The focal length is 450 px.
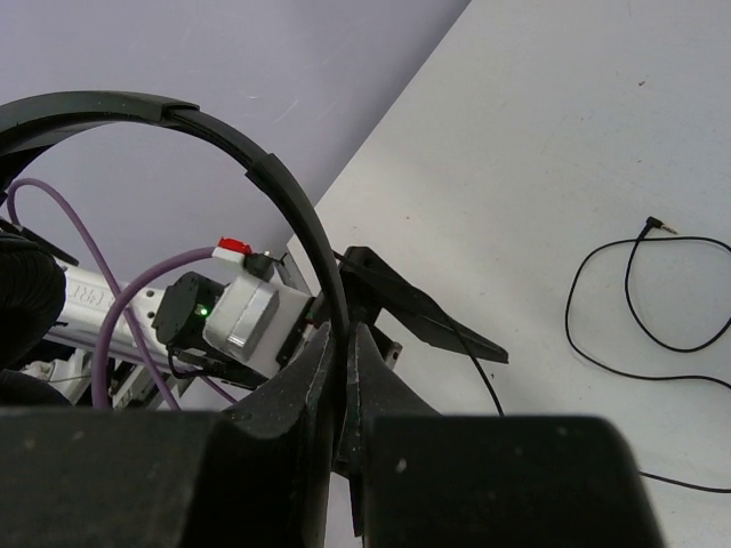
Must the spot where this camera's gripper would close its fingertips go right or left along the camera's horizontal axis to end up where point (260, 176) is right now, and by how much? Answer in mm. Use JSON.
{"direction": "left", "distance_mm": 20}

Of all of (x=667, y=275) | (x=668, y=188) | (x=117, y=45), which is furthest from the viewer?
(x=117, y=45)

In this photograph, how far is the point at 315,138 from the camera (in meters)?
0.853

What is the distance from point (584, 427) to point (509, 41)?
76.6 cm

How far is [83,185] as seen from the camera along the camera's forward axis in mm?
736

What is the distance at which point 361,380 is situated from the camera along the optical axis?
0.091 m

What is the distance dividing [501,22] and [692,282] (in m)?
0.527

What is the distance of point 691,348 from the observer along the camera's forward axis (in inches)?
14.19

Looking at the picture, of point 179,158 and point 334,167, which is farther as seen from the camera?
point 334,167

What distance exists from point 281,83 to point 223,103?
0.347 ft

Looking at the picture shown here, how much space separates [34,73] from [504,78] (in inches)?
26.50

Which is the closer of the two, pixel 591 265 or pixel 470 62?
pixel 591 265

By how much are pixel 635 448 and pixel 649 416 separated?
0.094 feet

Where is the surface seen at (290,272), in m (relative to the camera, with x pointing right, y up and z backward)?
(-0.145, 0.016, -0.863)

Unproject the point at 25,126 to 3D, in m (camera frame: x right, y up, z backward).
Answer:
(-0.086, 0.039, -0.112)

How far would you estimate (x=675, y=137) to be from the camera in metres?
0.438

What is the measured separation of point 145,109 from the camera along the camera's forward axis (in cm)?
10.6

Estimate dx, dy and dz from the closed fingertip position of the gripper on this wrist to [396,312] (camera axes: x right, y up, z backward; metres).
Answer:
(0.028, -0.005, -0.162)

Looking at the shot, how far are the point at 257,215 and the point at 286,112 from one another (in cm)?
20.7

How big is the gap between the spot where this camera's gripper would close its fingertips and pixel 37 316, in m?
0.110

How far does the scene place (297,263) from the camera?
0.856 m

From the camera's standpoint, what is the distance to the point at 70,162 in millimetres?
709

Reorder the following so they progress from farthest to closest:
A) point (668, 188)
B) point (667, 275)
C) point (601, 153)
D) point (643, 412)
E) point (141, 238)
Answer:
point (141, 238)
point (601, 153)
point (668, 188)
point (667, 275)
point (643, 412)

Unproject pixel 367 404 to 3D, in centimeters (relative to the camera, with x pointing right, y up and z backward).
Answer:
(0.0, -2.2, -7.9)

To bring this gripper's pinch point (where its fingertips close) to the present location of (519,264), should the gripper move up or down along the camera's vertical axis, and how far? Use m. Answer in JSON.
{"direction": "up", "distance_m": 0.035}

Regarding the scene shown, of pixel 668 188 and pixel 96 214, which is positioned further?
pixel 96 214

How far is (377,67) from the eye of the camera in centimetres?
82.4
